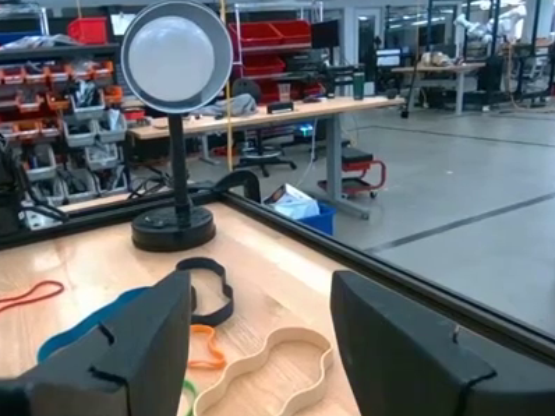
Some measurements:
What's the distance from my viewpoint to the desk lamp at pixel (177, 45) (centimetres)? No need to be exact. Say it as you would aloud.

forty-nine centimetres

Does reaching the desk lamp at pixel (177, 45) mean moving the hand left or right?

left

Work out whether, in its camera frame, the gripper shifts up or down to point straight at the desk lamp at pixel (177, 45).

up

